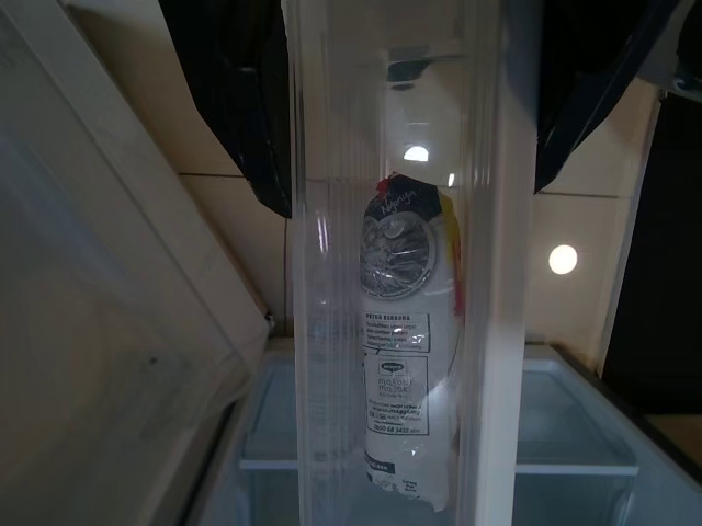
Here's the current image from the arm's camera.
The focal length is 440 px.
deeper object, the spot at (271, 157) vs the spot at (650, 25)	The spot at (271, 157).
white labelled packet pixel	(405, 361)
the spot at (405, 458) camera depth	12cm.
